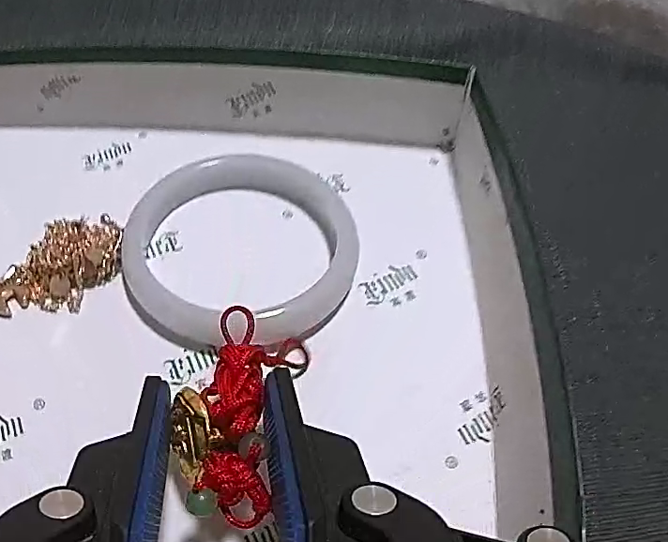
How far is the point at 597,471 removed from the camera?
142mm

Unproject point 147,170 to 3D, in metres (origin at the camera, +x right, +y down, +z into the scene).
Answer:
(-0.063, -0.035, 0.187)

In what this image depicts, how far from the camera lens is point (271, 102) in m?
0.194

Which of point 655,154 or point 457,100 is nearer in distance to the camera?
point 457,100

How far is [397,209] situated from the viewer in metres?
0.186

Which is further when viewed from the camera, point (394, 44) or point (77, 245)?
point (394, 44)

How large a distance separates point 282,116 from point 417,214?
5.9 centimetres

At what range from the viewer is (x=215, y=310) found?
5.85 inches

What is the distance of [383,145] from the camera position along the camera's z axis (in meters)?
0.204

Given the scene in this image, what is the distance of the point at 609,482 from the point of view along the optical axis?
5.51 inches

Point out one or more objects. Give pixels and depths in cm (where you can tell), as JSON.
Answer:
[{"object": "gold chain", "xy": [54, 269]}, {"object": "red knot charm", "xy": [235, 420], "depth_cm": 11.3}, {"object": "bangle", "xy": [239, 246]}]

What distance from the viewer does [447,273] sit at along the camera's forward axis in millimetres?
173

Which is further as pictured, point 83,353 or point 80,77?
point 80,77

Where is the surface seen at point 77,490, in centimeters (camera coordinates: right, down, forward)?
(-3.6, 3.3, 7.4)

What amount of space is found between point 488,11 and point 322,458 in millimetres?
303

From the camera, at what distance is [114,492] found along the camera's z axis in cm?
7.7

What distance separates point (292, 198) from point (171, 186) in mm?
38

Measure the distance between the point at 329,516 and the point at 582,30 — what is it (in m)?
0.346
